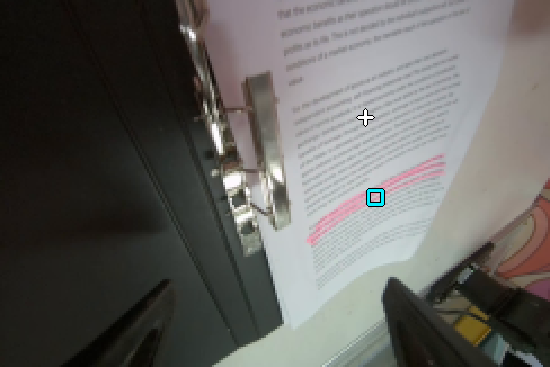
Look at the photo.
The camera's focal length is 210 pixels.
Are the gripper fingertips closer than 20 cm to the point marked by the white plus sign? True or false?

True.

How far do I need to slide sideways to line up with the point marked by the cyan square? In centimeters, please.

8.8 cm right.

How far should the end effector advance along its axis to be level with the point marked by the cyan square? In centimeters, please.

9.3 cm.

